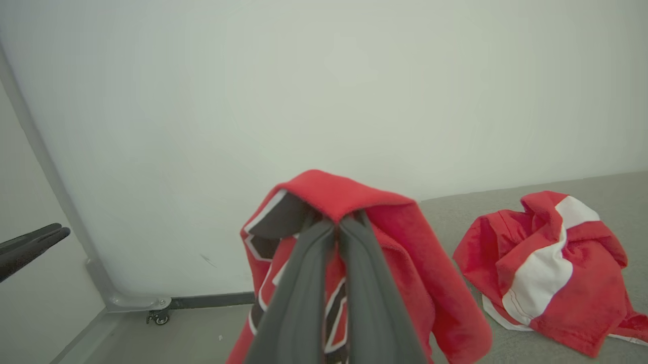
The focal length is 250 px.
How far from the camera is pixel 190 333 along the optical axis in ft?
2.34

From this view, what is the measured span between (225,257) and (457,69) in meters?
0.75

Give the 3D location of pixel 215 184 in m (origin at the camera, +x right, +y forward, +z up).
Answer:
(-0.275, 0.642, -0.013)

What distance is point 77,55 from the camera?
535 millimetres

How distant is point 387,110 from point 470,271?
1.196 ft

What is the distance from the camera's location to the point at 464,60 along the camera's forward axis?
0.51 m

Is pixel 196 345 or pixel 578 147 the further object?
pixel 196 345

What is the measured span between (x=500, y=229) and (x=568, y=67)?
1.546 feet

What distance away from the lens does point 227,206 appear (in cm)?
66.4

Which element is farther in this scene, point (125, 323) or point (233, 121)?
point (125, 323)

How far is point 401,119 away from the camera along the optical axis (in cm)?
56.0

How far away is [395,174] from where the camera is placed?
2.000ft

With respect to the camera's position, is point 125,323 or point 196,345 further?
point 125,323

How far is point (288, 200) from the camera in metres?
0.10

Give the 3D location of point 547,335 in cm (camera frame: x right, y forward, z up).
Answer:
(21.9, 23.6, -15.4)

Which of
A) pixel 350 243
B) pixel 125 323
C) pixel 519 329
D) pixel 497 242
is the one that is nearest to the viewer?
pixel 350 243

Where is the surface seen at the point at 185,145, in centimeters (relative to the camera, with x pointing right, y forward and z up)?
(-33.5, 60.6, 8.4)

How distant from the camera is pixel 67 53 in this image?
0.53m

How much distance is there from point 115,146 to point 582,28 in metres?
1.07

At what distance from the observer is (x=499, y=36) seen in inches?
19.20

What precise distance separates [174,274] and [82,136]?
1.478 ft

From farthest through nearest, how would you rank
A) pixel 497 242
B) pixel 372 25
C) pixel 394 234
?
pixel 372 25, pixel 497 242, pixel 394 234

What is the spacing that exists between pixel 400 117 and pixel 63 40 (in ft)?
2.52
